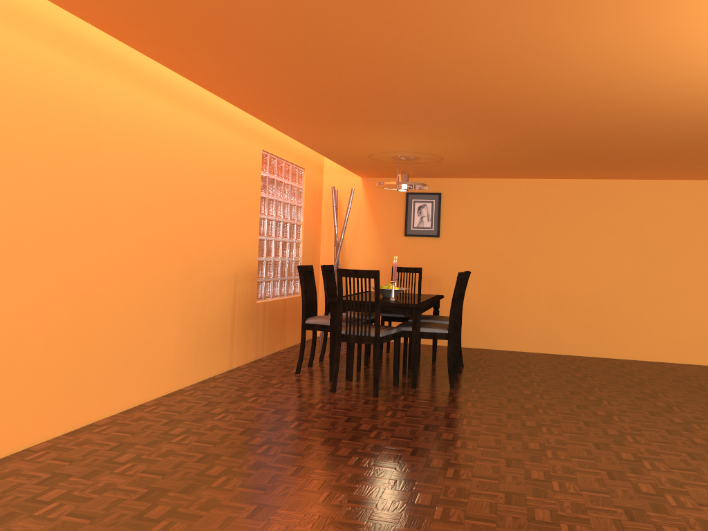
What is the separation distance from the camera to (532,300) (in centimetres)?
606

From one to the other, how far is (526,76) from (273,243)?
305 cm

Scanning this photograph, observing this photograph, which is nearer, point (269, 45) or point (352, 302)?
point (269, 45)

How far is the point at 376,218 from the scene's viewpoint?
254 inches

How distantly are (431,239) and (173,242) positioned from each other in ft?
10.5

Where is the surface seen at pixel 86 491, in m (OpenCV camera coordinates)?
(-0.96, 0.81, 2.20)

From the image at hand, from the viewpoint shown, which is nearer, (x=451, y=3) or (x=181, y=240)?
(x=451, y=3)

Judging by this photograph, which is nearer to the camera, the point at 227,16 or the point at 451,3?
the point at 451,3

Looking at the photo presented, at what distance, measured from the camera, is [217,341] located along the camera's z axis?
14.2 feet

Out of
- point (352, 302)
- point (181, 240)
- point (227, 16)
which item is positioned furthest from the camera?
point (352, 302)

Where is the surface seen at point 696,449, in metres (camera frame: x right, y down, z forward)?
(1.69, 0.91, 3.03)

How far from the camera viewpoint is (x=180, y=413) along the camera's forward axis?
330 cm

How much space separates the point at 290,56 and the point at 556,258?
417cm

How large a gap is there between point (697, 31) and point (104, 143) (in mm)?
2616

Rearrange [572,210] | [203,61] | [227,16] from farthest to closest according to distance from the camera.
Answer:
[572,210], [203,61], [227,16]

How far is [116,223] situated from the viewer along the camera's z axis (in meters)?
3.18

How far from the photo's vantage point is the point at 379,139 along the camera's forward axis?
4.33 meters

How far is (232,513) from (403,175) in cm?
344

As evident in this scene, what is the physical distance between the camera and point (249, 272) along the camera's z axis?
4.83 m

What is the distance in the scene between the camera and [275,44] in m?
2.44

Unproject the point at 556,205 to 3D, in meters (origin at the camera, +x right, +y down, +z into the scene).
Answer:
(1.98, -0.59, 6.00)

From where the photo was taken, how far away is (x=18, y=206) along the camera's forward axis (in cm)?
254

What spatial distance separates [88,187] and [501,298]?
14.0ft
